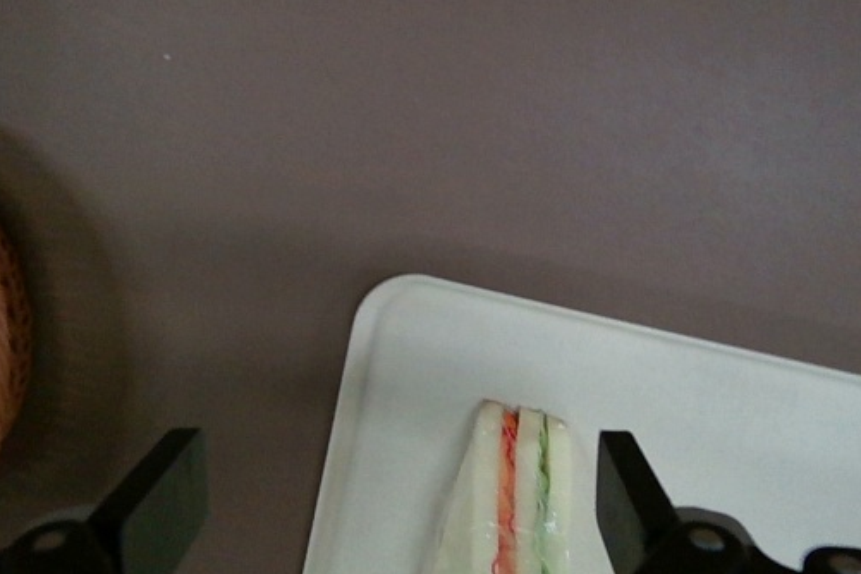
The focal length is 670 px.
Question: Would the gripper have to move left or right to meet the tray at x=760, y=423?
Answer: right

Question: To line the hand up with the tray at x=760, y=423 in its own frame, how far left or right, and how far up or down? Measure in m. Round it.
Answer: right 0.17 meters and down 0.08 meters

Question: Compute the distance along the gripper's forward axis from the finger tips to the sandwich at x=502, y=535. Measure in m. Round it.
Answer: approximately 0.17 meters

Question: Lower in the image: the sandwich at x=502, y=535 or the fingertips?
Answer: the sandwich at x=502, y=535

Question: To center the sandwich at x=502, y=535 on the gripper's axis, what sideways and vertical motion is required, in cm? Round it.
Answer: right 4 centimeters and down 14 centimeters

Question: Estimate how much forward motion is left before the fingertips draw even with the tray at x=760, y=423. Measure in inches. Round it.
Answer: approximately 7 inches

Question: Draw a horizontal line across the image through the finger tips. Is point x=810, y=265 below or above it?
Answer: above

